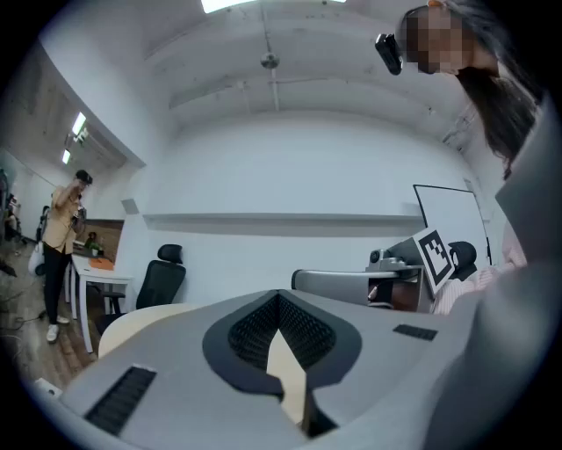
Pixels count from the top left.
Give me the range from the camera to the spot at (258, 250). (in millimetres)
About 1111 mm from the camera.
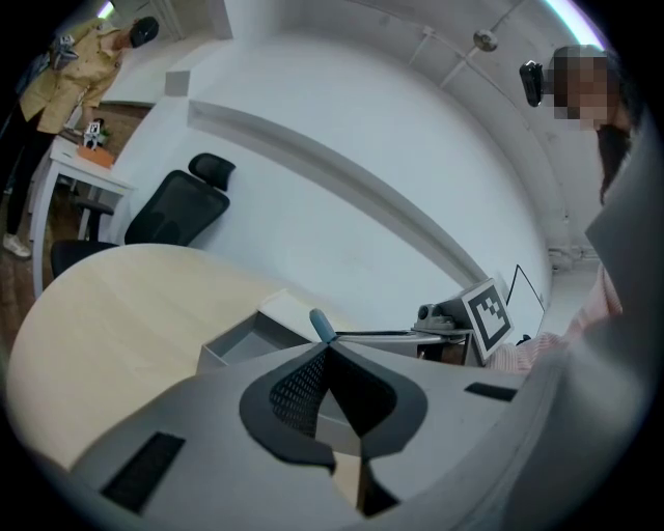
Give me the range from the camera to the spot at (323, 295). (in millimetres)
About 927 mm from the camera.
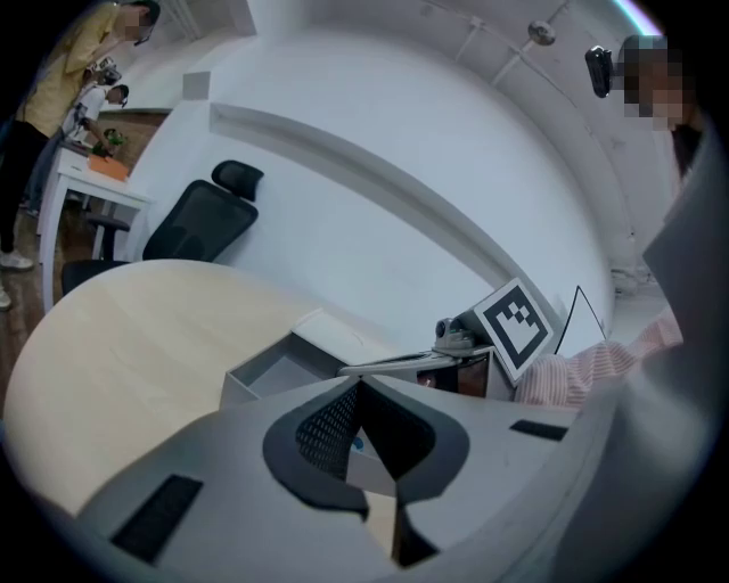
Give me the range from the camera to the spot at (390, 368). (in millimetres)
About 122 mm from the camera.
